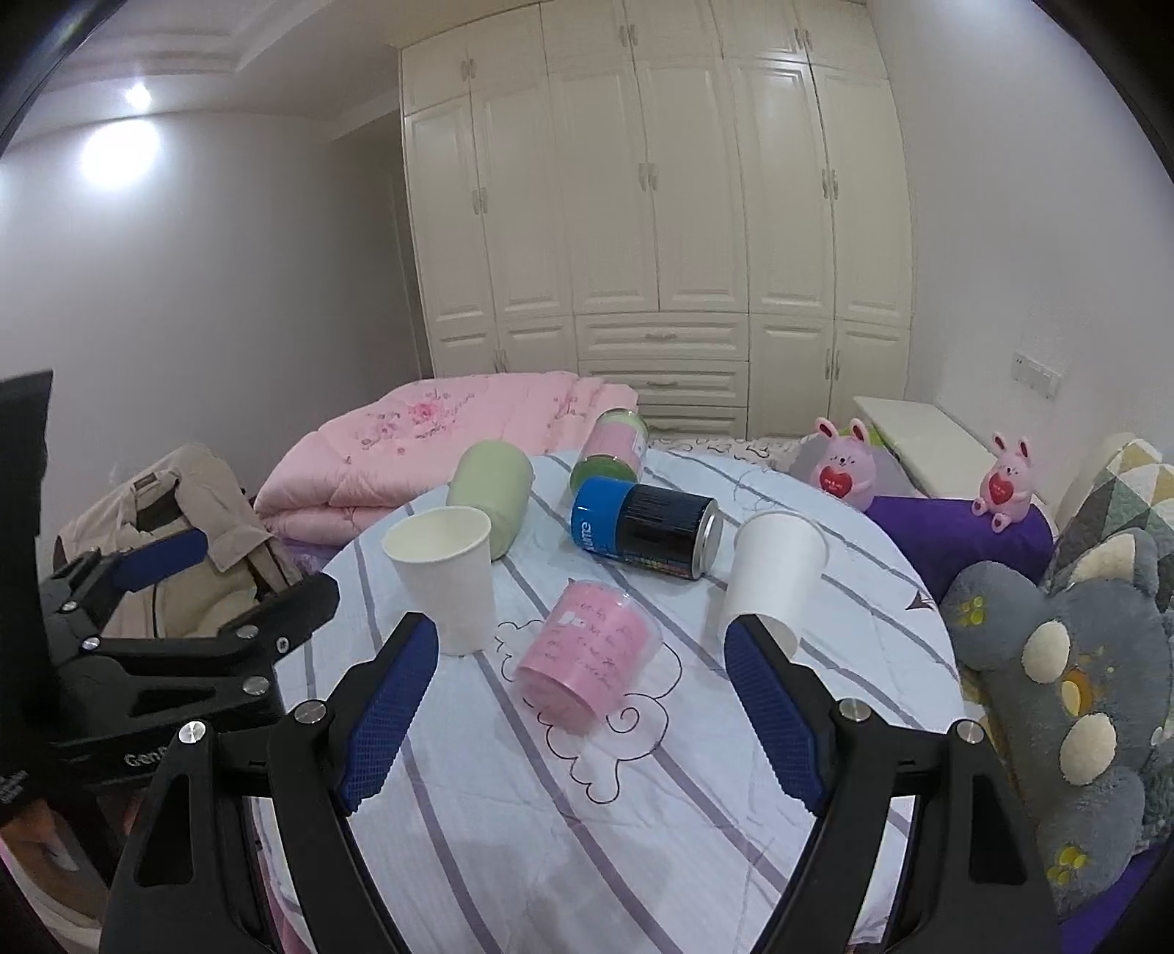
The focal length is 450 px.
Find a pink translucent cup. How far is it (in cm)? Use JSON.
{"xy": [588, 653], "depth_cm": 22.6}
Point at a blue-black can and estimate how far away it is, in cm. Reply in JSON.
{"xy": [646, 528], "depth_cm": 33.4}
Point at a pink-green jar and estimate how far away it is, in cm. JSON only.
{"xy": [613, 448], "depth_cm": 43.0}
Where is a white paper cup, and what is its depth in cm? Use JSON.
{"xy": [445, 576], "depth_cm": 25.7}
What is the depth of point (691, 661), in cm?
27.1
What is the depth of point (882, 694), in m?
0.216
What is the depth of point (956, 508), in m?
0.590
